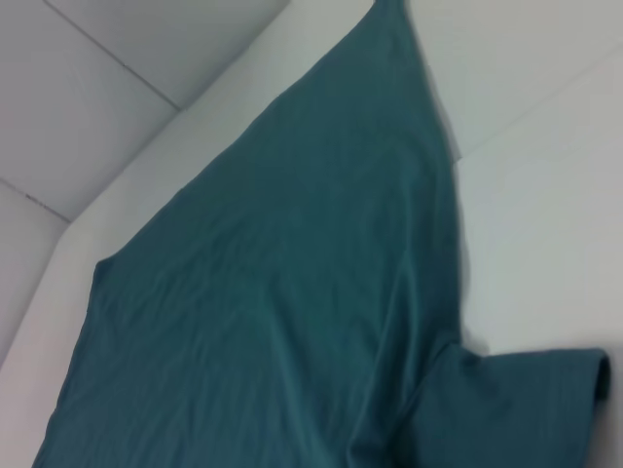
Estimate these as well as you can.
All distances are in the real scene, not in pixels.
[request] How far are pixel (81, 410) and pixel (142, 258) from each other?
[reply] It comes to 19.3 centimeters.
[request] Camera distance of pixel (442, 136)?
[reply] Somewhere near 39.1 centimeters.
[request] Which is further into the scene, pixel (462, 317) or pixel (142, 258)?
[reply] Pixel (142, 258), it's more distant.
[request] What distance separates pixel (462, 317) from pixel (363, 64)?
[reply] Roughly 32.4 centimeters.
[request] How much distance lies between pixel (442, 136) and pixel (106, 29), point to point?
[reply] Around 69.3 centimeters.
